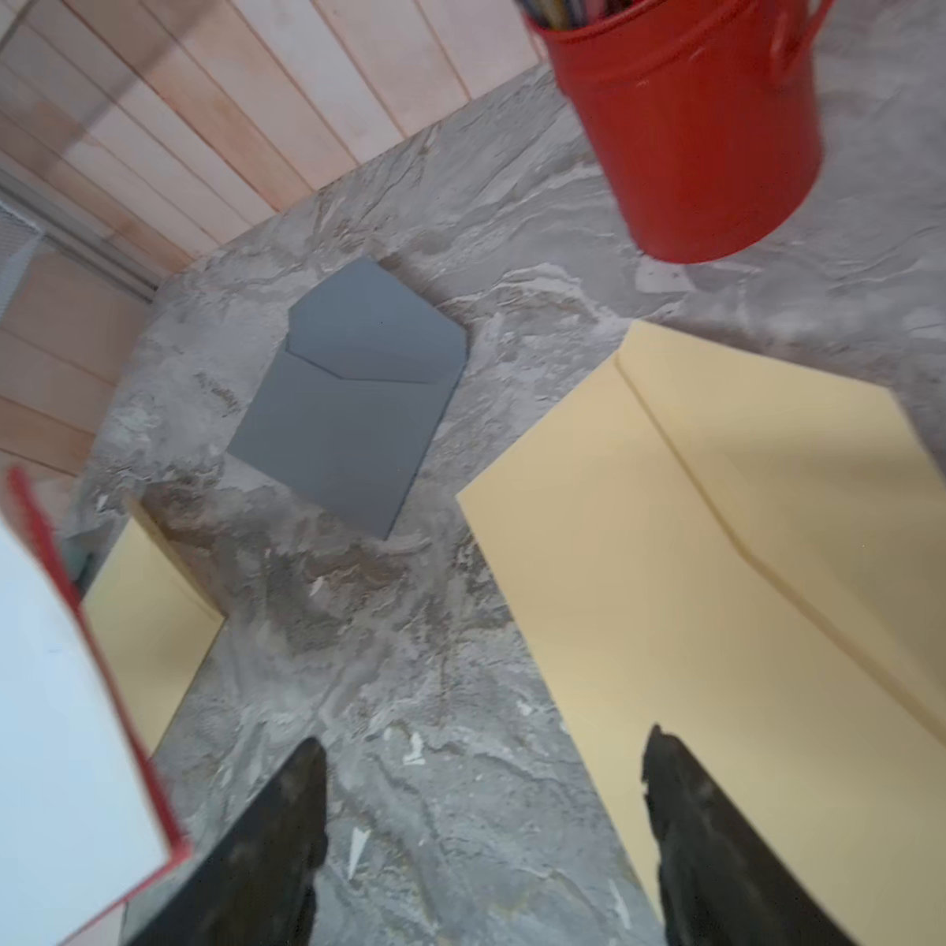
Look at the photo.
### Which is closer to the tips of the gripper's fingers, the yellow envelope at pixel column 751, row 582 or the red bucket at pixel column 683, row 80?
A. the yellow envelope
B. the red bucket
A

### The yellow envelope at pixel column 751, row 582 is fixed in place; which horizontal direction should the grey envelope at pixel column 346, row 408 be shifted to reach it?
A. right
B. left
A

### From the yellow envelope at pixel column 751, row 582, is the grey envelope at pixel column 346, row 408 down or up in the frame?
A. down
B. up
B

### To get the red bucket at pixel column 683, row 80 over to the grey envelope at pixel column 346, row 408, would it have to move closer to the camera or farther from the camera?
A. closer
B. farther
B

